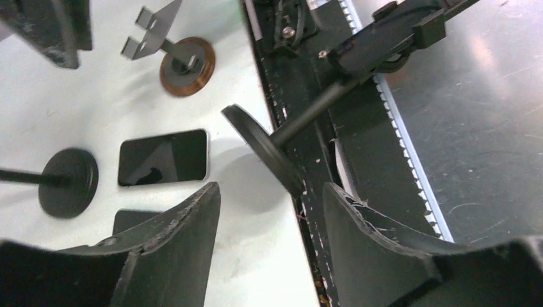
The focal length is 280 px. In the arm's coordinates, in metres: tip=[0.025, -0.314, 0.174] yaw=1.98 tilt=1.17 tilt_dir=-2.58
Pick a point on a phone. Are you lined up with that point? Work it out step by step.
Phone: at (162, 159)
Where the gripper would land if it went straight down: (321, 206)
Error right in the picture ≈ -0.212 m
Error up in the picture ≈ 0.069 m
Picture right, in the arm's axes = (cos(yaw), sin(yaw)) = (cos(1.98), sin(1.98)) = (-0.398, 0.917)
Picture up, in the arm's axes = (-sin(yaw), cos(yaw)) = (-0.917, -0.398)
Move = error right × picture right + error up × picture up = -0.212 × (-0.398, 0.917) + 0.069 × (-0.917, -0.398) = (0.021, -0.222) m
Goal = tip + move = (0.025, -0.314) + (0.021, -0.222) = (0.046, -0.536) m
Distance to move = √(0.021² + (-0.222)²) = 0.223 m
Lined up (within 0.02 m)? 0.223 ≥ 0.02, so no
